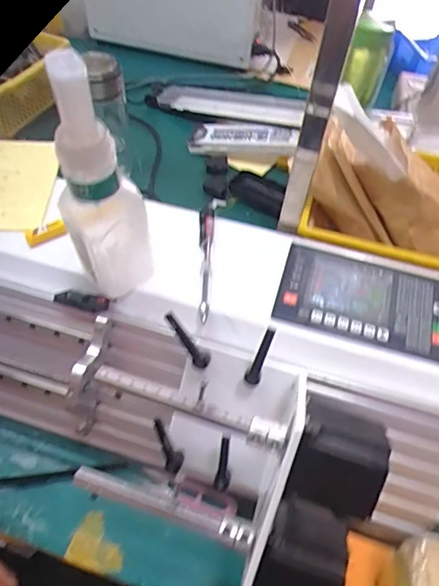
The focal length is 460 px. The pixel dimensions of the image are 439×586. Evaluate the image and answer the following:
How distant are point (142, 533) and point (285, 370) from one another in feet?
0.70

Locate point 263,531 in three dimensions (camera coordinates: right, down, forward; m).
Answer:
(0.029, 0.157, 0.304)

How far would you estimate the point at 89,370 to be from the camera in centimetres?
40.1

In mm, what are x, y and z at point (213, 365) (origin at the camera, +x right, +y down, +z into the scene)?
(-5, 65, 413)

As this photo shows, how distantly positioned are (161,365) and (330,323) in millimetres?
161

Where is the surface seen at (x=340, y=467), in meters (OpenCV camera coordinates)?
(0.074, 0.107, 0.284)

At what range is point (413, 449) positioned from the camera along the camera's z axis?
39.6 centimetres

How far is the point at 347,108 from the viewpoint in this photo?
0.43 metres

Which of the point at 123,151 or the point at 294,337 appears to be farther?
the point at 123,151

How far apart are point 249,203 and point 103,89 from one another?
26.3cm

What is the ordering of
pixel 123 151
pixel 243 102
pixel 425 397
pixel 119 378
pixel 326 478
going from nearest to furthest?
pixel 326 478 < pixel 119 378 < pixel 425 397 < pixel 123 151 < pixel 243 102

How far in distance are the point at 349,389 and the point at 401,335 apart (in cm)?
6.8

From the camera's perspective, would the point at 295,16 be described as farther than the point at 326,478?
Yes

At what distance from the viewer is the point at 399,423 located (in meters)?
0.40

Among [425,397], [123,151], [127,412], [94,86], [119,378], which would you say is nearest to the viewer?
[119,378]

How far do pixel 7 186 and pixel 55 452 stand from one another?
289 millimetres

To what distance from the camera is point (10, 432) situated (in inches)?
19.02

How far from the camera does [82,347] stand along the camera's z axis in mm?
426

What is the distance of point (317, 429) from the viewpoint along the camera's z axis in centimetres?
28.4

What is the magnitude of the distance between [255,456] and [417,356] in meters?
0.17

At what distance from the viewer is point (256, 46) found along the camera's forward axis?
95.1 centimetres

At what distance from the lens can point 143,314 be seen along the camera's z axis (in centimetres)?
44.1

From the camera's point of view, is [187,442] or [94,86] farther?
[94,86]
